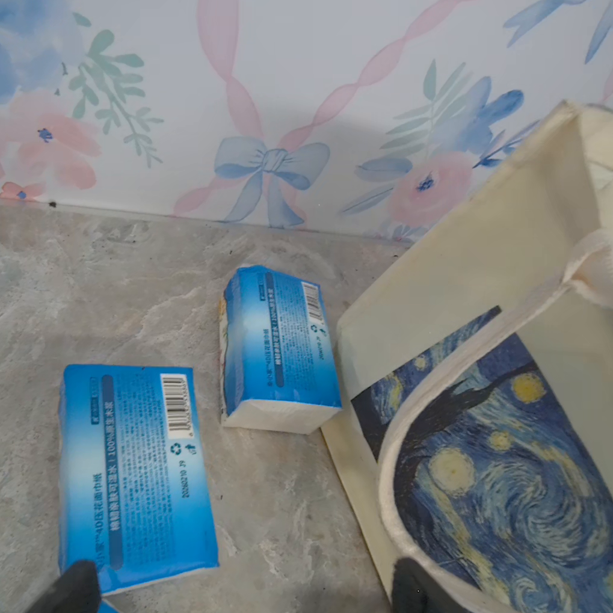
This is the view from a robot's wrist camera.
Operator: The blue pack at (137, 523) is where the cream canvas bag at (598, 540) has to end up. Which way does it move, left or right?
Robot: left
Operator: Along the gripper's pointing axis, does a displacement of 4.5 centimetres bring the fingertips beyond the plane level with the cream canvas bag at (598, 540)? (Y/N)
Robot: N
